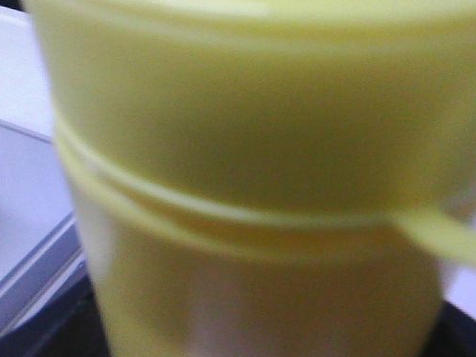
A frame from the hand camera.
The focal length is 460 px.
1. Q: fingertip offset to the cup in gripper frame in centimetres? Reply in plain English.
0.6 cm to the right, 4.2 cm up and 0.8 cm forward, relative to the hand.
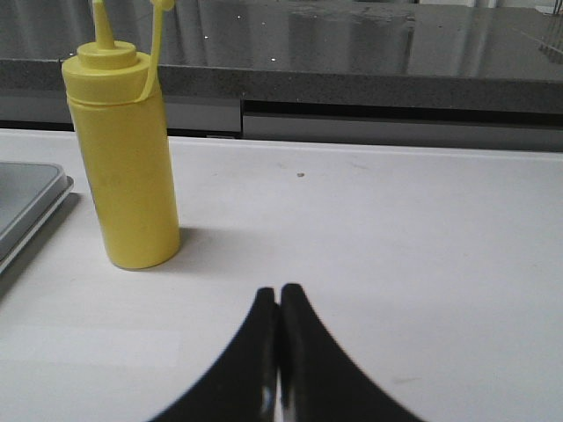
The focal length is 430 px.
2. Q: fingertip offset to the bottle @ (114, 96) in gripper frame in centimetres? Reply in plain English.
11.0 cm to the left, 3.6 cm up and 18.7 cm forward, relative to the hand.
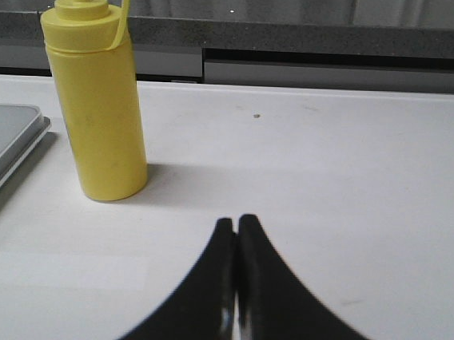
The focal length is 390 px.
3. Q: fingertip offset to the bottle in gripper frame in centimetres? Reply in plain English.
11.0 cm to the left, 3.3 cm up and 18.9 cm forward, relative to the hand.
